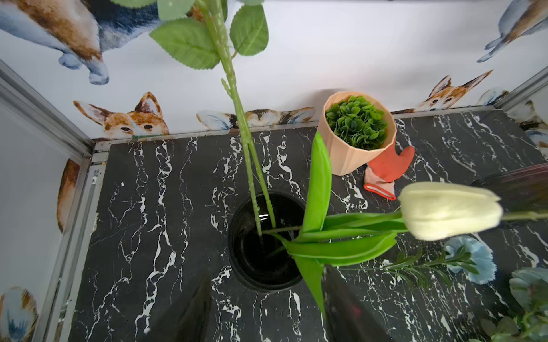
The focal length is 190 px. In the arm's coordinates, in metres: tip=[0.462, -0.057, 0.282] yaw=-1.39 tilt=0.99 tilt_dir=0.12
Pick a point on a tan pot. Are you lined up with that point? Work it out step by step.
Tan pot: at (349, 157)
Spot straight below the gripper: (253, 281)
Error right in the image ≈ 0.158 m
Error up in the image ≈ 0.177 m
Image right, in the arm's axes = (cos(yaw), sin(yaw)) = (cos(-1.39), sin(-1.39)) = (0.180, -0.984)
Image up, in the arm's axes = (-sin(yaw), cos(yaw)) = (0.984, 0.180)
Move = error right × image right + error up × image up = 0.158 × (0.180, -0.984) + 0.177 × (0.984, 0.180) = (0.203, -0.124) m
Target = tip + move = (0.462, -0.057) + (0.203, -0.124) = (0.665, -0.181) m
Distance to move = √(0.203² + (-0.124)²) = 0.238 m
Lined up (within 0.02 m)? 0.238 ≥ 0.02, so no
